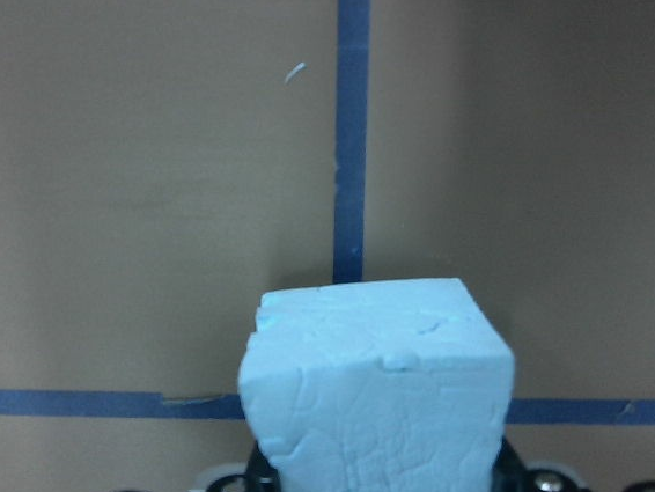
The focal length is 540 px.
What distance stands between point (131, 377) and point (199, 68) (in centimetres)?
10.8

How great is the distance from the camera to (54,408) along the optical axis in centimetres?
19.3

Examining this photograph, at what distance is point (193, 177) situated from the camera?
0.574 feet

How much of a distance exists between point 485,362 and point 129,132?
12.8 centimetres

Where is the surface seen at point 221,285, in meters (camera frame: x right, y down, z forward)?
(-0.036, 0.013, 0.183)

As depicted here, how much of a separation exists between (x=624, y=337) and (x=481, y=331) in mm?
91

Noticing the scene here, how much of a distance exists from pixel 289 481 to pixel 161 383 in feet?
0.283

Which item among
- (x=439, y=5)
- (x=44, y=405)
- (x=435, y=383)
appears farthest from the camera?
(x=44, y=405)

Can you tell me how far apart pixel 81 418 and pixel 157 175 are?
93mm

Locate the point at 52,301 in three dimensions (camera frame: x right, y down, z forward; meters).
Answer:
(-0.094, 0.019, 0.184)

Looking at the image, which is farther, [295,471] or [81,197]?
[81,197]

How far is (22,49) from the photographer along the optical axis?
0.167 metres

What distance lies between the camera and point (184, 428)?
0.637 feet

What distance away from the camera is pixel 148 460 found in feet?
0.646

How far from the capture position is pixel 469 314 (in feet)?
0.438

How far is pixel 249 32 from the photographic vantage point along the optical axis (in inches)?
6.50

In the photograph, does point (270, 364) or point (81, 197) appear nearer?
point (270, 364)

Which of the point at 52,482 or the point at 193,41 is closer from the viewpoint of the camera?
the point at 193,41

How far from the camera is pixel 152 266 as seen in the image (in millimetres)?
182

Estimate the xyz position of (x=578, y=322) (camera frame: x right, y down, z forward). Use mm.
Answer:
(86, 26, 184)

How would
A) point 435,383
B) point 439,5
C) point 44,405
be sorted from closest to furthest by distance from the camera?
point 435,383 < point 439,5 < point 44,405

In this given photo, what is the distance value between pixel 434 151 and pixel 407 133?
0.034 ft

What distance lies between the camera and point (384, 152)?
173mm
